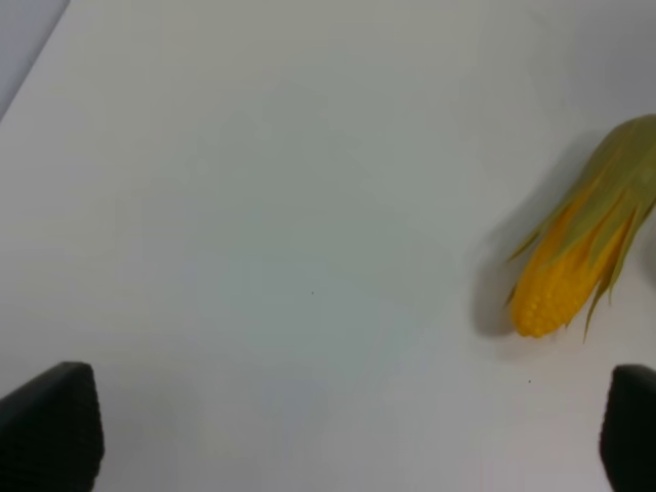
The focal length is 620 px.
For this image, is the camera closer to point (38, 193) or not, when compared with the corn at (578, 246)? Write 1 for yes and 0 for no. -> 0
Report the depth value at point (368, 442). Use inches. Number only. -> 13.6
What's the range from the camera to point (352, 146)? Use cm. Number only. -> 44.9
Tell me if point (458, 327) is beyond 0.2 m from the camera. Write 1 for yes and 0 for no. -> 1
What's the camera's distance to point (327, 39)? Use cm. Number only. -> 49.3
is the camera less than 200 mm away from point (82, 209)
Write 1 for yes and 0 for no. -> 0
